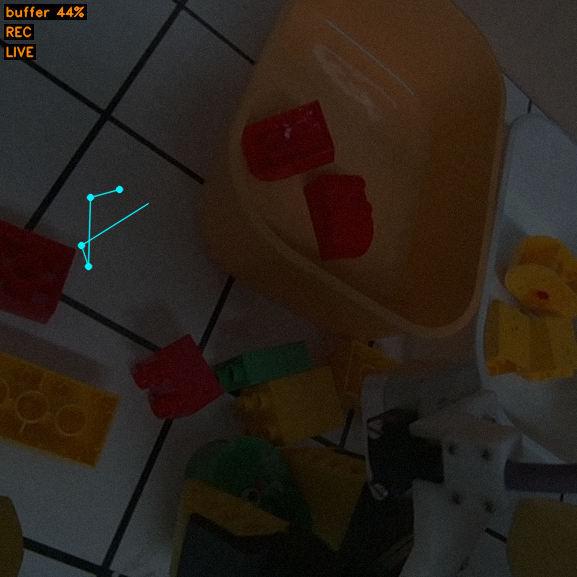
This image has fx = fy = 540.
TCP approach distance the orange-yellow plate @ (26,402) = 109 mm.
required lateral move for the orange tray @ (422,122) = Right.
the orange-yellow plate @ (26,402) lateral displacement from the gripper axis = 94 mm to the left.
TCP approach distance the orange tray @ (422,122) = 357 mm.
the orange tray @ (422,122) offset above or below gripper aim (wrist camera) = 33 mm up.
